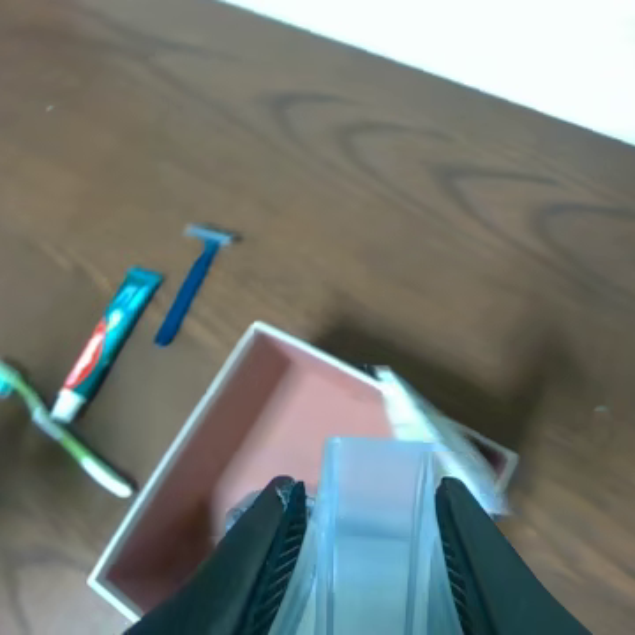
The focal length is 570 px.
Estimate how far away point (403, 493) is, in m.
0.089
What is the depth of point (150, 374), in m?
0.490
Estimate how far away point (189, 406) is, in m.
0.474
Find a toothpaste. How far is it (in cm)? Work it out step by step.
Pixel: (141, 283)
Edge pixels: (58, 422), (147, 272)
Span in pixels = √((147 - 58)² + (422 - 272)²) = 174 px
Actual span ≈ 14.8 cm
Depth = focal length × actual span / span in pixels = 570 × 14.8 / 174 = 48.5 cm
